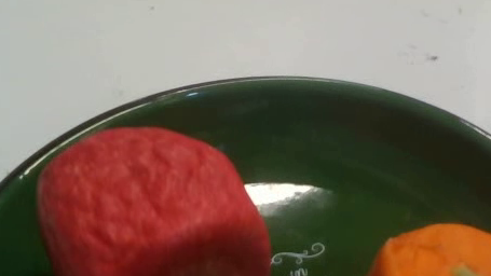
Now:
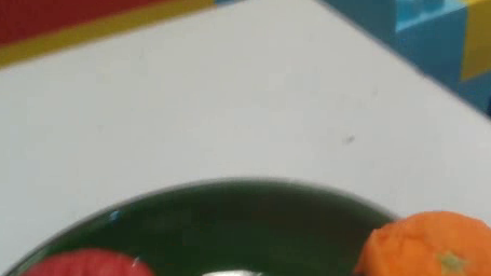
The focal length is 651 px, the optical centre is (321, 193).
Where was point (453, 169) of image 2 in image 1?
out of view
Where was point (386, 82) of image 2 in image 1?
[474, 0]
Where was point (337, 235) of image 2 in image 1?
[429, 153]
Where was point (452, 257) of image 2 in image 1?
moved
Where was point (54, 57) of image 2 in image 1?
out of view
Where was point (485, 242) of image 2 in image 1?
moved
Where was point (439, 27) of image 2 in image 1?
out of view
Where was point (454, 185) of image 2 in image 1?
out of view
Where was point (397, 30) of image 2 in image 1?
out of view
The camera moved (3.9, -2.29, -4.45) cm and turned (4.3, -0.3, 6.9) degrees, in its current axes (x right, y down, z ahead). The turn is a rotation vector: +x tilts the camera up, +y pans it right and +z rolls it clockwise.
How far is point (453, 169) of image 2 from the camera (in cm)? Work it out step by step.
Match in image 1: out of view, so can't triangulate
Depth by eye ≈ 39.6 cm
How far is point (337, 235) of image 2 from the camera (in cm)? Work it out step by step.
Match in image 1: (429, 153)
Lens distortion: small
With the camera's turn undone = (429, 153) rotated by (-4.3, 0.3, -6.9) degrees = (430, 189)
Disparity in x = 430 − 337 = 93 px
Pixels from centre = 430 − 321 = 109 px
Depth = (focal length × move right − pixels from centre × move ahead) ÷ disparity = (651 × 3.9 − 109 × (-4.45)) ÷ 93 = (2538.9 − (-485.05)) ÷ 93 = 3023.95 ÷ 93 = 32.5 cm
